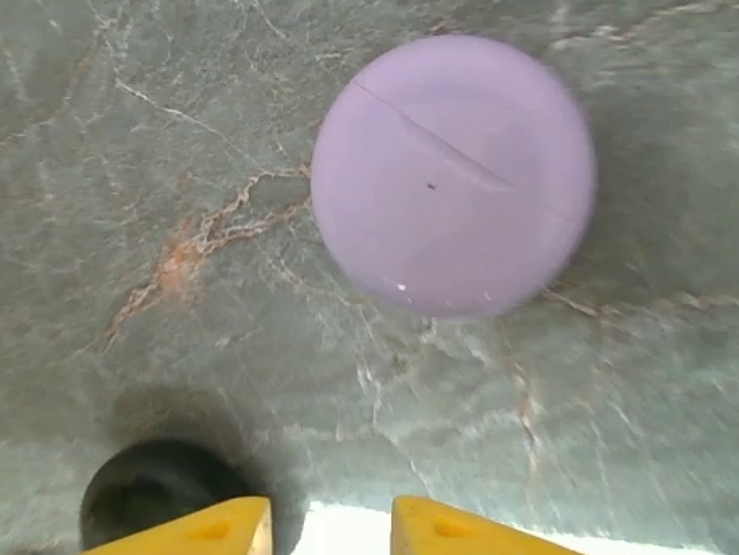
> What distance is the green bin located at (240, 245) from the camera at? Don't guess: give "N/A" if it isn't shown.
N/A
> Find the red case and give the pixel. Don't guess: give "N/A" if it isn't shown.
N/A
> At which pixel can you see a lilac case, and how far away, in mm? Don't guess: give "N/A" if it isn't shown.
(453, 172), 104 millimetres
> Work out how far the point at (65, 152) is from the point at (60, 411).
71 millimetres
